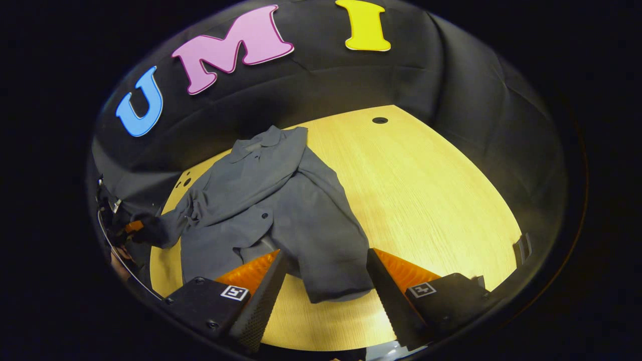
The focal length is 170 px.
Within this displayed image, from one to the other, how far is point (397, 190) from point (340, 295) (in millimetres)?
219

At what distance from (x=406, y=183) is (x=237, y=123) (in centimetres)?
58.6

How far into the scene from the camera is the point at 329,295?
0.154m

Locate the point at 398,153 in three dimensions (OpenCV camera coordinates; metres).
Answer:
(0.180, -0.083, 0.343)

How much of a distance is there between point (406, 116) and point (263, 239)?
0.589m

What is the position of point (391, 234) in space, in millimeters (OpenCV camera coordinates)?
(105, 86, 218)

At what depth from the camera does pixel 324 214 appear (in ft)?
0.859

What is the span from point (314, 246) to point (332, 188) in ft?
0.420

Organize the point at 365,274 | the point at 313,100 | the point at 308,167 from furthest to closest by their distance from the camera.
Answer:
the point at 313,100 → the point at 308,167 → the point at 365,274

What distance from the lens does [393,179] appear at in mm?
295

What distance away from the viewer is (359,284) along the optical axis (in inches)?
6.32

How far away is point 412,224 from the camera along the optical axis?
0.219 metres

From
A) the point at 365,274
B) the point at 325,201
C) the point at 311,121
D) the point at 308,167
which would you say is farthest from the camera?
the point at 311,121

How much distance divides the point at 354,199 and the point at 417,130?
0.327 meters

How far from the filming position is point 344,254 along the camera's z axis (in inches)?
7.81

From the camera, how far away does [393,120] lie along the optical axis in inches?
18.32

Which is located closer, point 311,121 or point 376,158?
point 376,158

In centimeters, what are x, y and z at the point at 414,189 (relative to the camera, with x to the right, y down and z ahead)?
(16.9, 1.0, 26.3)

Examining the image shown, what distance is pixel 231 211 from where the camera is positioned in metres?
0.322

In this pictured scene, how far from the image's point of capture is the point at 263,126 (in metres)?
0.560

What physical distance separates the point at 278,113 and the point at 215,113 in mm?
236

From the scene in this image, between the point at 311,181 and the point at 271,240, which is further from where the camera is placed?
the point at 311,181
